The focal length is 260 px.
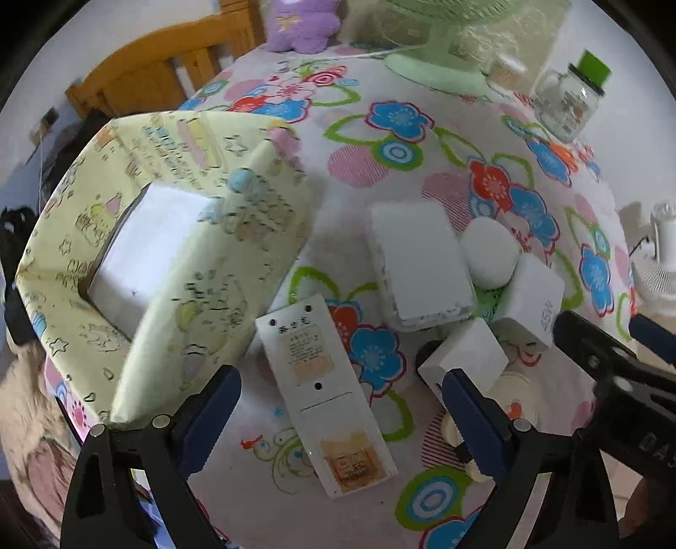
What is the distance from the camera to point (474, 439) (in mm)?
74

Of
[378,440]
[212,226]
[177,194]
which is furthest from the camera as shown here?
[177,194]

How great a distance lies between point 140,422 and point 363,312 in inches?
5.63

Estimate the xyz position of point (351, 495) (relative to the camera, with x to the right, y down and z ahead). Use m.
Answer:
(0.008, 0.134, 0.135)

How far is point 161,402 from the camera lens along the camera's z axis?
0.254 ft

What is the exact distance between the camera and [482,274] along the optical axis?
15.6 cm

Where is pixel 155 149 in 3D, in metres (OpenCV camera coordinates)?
(-0.144, -0.113, 0.139)

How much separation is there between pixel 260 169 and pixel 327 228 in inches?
3.91

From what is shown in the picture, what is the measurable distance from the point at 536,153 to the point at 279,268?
352mm

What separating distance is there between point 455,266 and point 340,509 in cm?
18.0

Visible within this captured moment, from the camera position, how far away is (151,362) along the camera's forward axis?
7.0 cm

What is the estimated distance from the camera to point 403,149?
0.219 m

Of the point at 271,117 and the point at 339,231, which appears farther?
the point at 339,231

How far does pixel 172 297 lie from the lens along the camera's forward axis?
0.075 metres

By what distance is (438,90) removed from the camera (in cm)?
26.4

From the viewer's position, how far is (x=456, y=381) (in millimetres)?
95

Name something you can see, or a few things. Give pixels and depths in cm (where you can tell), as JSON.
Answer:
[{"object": "white round puck", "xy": [490, 254], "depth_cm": 15.9}, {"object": "yellow patterned fabric bin", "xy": [178, 262], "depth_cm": 7.7}, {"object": "white rectangular box", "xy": [423, 266], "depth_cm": 15.0}, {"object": "small white cube", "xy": [469, 359], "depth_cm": 13.2}, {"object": "wooden chair", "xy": [169, 72]}, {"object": "white remote", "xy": [325, 397], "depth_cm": 13.7}]

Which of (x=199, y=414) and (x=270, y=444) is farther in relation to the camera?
(x=270, y=444)
